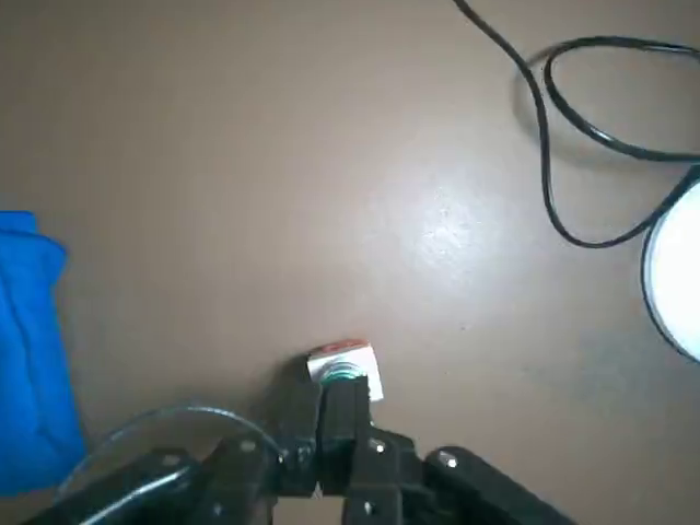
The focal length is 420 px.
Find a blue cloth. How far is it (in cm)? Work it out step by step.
Location: (39, 429)
Edges: (42, 235), (42, 487)
Size in the image = 487 − 235 = 252 px
Real size ≈ 15.9 cm
Depth = focal length × real size ÷ size in the image = 420 × 15.9 ÷ 252 = 26.5 cm
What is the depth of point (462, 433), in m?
0.282
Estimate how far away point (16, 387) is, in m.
0.250
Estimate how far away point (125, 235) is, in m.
0.277
